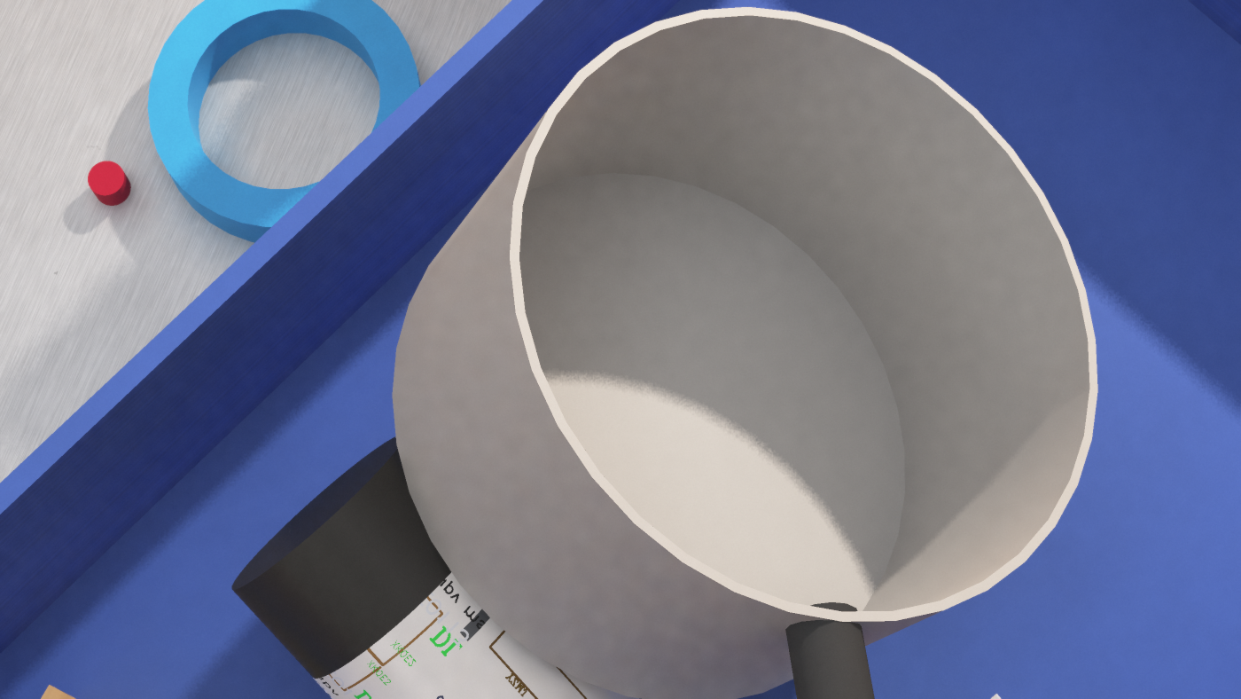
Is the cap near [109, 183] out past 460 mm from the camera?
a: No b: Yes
b
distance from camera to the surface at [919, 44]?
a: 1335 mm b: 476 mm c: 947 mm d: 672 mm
c
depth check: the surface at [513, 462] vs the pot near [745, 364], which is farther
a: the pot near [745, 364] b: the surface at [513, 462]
a
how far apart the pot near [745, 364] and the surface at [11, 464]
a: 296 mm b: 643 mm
a
